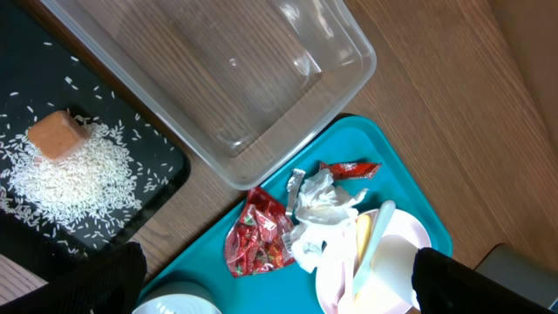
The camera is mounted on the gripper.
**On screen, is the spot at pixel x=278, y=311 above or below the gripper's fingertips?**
Below

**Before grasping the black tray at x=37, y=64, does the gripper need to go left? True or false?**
True

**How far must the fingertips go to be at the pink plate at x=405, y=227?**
About 367 millimetres

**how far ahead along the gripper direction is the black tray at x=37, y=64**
About 219 millimetres

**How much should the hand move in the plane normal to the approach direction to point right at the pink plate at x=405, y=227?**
182 millimetres to the right, 196 millimetres down

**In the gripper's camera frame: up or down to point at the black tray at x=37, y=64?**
Up

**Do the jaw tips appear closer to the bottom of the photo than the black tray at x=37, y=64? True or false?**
True

